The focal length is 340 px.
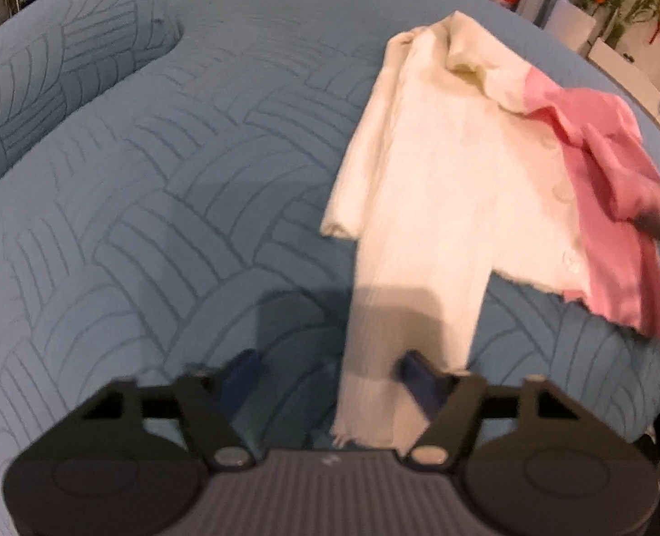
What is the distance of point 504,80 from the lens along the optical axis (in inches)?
10.97

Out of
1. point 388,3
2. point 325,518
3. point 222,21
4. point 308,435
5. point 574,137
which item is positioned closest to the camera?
point 325,518

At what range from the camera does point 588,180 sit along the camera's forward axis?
0.24 meters

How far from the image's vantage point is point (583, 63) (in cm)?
53.2

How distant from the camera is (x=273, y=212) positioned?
0.20 meters

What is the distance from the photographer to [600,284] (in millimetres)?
199

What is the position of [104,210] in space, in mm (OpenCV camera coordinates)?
(-161, -43, 199)

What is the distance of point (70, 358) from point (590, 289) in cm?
35.4

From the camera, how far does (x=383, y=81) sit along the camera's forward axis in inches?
10.62

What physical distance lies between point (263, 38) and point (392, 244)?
303 mm

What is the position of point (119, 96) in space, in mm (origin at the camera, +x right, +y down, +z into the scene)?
(-219, -181, 267)

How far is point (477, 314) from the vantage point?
17.6 centimetres

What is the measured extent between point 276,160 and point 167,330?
13.2 cm

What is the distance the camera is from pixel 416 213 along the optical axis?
19.5 centimetres

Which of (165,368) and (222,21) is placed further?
(222,21)

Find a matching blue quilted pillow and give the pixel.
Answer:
[64, 69]

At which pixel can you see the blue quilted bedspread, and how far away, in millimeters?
(155, 205), 201 millimeters

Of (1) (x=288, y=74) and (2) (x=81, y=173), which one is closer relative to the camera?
(2) (x=81, y=173)

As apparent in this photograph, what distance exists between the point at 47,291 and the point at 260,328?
0.16 metres
